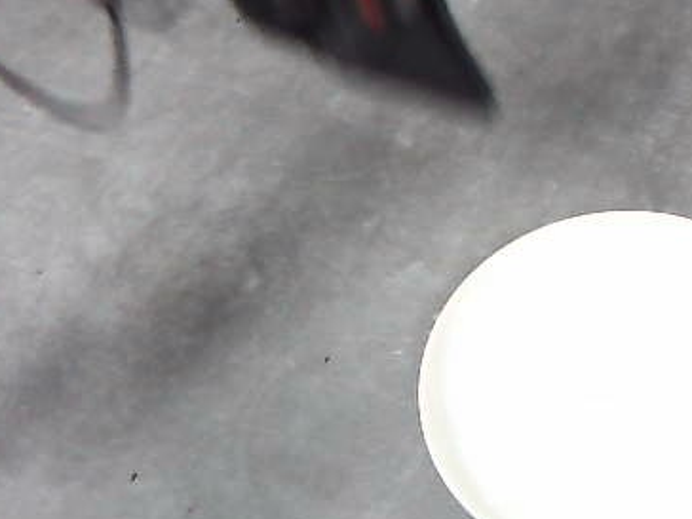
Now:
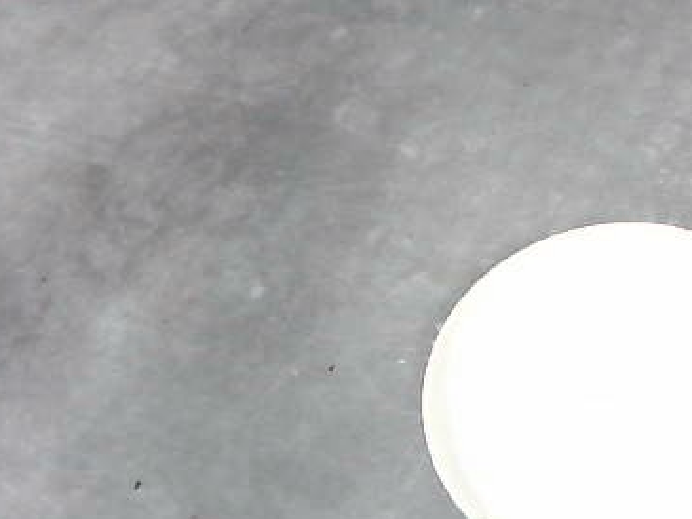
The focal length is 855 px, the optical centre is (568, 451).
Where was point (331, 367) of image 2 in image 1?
[328, 358]
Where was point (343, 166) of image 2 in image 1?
[338, 155]
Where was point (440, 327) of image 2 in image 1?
[436, 317]
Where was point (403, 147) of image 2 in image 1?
[399, 136]
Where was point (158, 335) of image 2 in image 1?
[154, 327]
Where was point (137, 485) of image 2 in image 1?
[134, 477]
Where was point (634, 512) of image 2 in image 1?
[631, 501]
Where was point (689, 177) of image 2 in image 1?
[686, 165]
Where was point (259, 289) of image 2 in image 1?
[255, 280]
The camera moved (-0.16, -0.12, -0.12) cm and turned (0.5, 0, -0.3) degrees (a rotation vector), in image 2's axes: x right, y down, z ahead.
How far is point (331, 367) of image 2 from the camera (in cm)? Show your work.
Same point in image 1: (328, 358)
Lens distortion: small
Without the rotation = (328, 358) rotated by (-0.5, 0, 0.3) degrees = (329, 364)
Parallax in y = 364 - 367 = -3 px, too small to triangulate
Estimated depth ≈ 49.2 cm
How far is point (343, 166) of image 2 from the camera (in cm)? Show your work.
Same point in image 1: (338, 155)
Lens distortion: small
Without the rotation = (338, 155) rotated by (-0.5, 0, 0.3) degrees = (340, 162)
Parallax in y = 162 - 166 = -4 px, too small to triangulate
Estimated depth ≈ 56.3 cm
